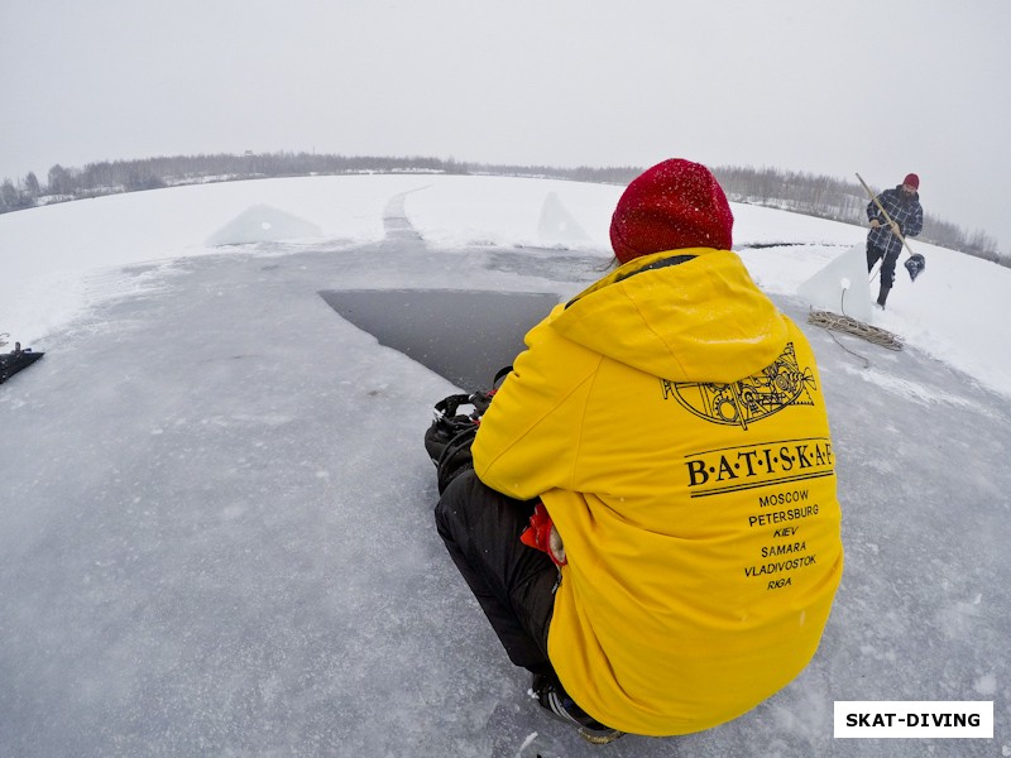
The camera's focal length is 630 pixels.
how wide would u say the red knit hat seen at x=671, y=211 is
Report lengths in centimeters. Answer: roughly 20.9 cm
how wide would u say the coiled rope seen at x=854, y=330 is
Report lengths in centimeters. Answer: roughly 37.9 cm
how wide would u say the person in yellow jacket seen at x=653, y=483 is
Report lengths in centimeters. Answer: roughly 59.6 cm
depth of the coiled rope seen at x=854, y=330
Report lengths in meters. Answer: roughly 3.894 m
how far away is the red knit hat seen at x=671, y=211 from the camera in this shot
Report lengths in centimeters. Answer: roughly 110.4 cm
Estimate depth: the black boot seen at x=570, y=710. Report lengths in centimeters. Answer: roughly 121.5 cm
